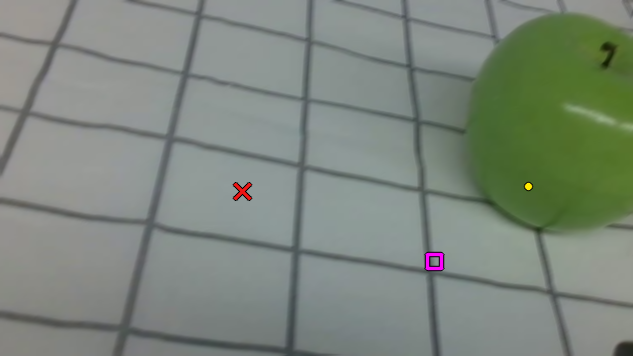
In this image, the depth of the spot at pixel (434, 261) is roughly 26.0 centimeters.
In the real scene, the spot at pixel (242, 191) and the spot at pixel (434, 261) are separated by 7.1 centimeters, point to point.
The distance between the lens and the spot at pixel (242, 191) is 26.0 centimeters.
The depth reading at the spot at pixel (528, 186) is 26.1 centimeters.
